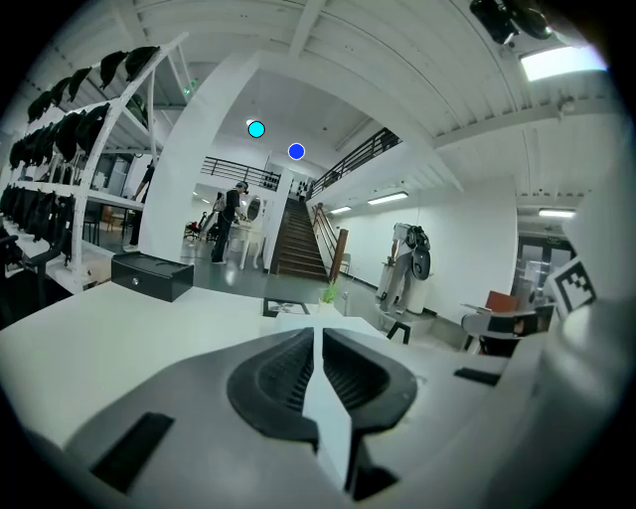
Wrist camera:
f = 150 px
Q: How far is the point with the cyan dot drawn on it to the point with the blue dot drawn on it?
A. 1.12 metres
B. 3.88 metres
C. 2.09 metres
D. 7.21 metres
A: C
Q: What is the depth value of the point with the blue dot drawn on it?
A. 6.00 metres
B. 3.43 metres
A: A
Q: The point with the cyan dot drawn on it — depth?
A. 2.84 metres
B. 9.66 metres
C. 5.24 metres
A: C
